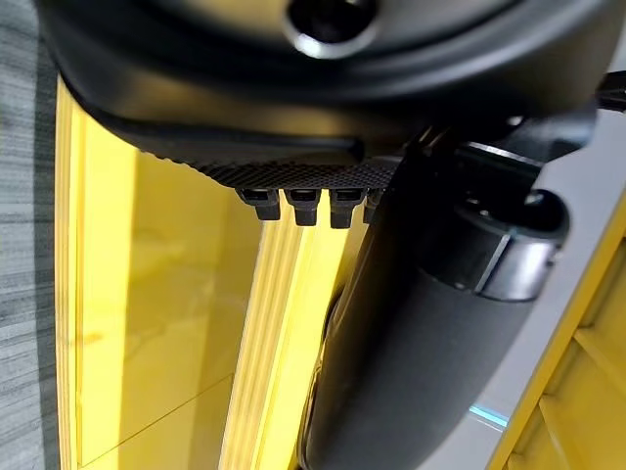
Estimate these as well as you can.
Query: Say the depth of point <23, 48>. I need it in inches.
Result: Approx. 18.8 inches.
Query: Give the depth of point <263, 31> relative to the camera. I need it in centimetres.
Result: Approx. 4.3 centimetres.
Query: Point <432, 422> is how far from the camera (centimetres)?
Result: Approx. 6.8 centimetres.
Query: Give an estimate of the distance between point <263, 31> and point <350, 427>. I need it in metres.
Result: Approx. 0.082 metres.
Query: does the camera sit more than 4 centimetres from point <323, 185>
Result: Yes.
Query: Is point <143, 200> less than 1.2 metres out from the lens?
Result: Yes.
